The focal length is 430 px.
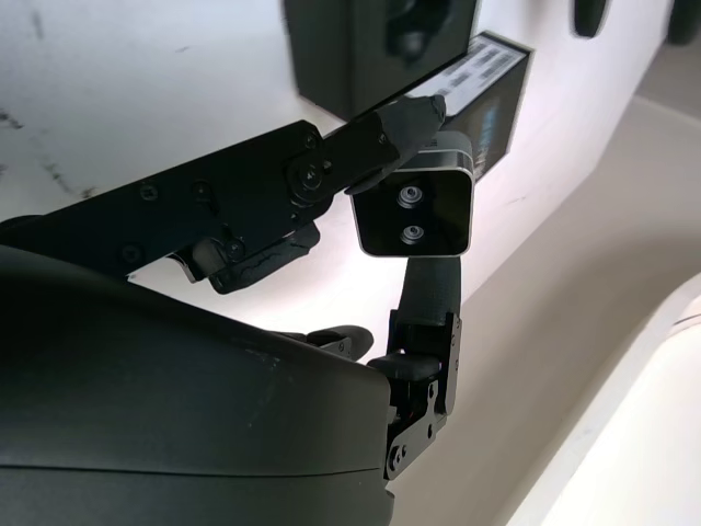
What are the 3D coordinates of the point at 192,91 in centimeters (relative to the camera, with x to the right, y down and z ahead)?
(-6.3, -6.5, 16.2)

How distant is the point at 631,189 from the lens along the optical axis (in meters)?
0.85

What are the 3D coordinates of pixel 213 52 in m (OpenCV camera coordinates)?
(-0.055, -0.079, 0.159)

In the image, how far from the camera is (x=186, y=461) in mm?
60

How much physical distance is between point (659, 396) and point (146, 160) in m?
0.75

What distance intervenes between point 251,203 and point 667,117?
1.12 metres

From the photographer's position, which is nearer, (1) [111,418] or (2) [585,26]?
(1) [111,418]

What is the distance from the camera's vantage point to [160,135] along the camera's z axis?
16.3 centimetres

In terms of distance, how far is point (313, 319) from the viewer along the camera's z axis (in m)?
0.35

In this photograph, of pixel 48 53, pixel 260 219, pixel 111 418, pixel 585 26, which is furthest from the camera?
pixel 585 26

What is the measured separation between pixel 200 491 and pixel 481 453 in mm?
677

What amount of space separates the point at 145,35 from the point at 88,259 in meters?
0.10

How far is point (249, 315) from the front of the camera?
0.916ft

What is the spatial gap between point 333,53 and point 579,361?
0.70 m

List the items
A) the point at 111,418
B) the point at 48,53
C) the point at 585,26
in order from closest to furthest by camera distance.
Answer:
the point at 111,418 → the point at 48,53 → the point at 585,26

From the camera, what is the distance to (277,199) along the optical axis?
88 millimetres

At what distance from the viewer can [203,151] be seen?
181 mm

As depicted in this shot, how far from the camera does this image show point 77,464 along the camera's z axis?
49mm

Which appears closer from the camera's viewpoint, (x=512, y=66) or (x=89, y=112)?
(x=89, y=112)

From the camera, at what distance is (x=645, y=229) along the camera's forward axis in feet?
2.65

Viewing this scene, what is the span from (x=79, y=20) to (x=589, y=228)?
2.826 ft

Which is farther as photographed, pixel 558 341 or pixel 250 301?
pixel 558 341

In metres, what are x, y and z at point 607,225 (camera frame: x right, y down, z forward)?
(0.472, -0.074, 0.815)
